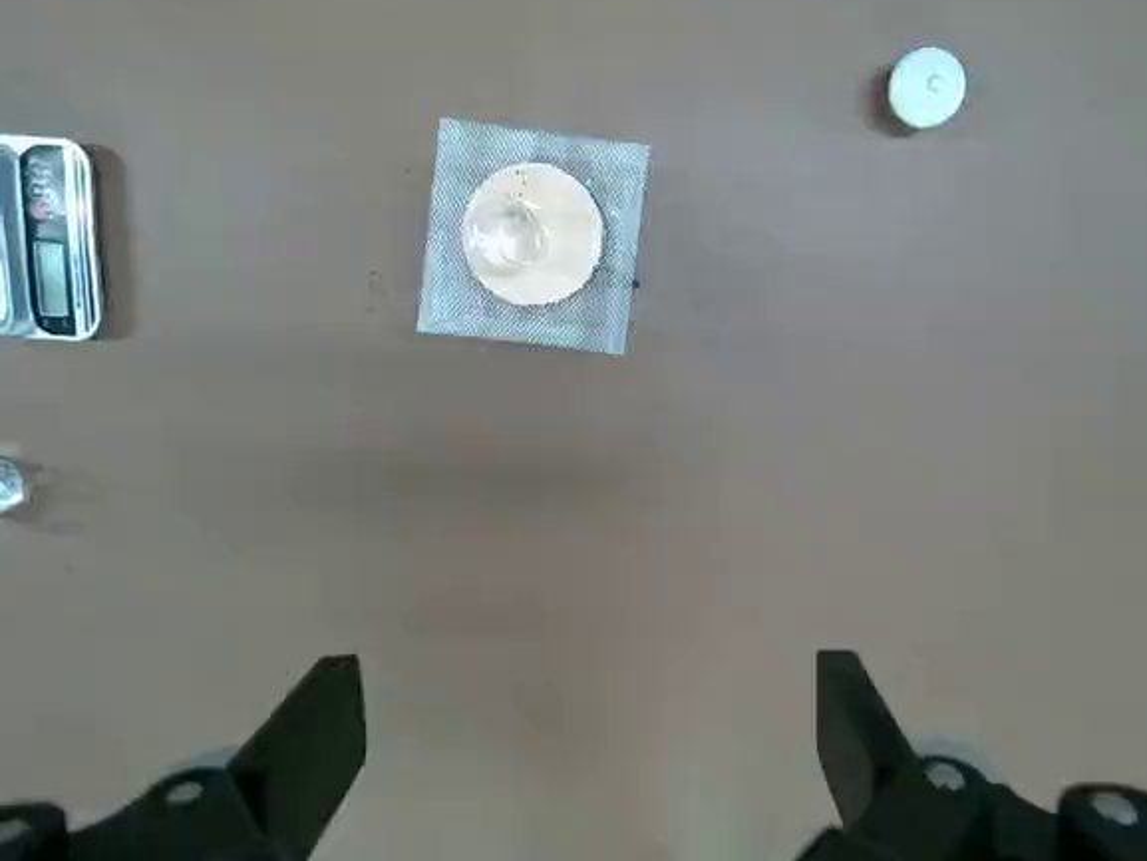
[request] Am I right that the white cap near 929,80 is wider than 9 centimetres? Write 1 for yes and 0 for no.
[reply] 0
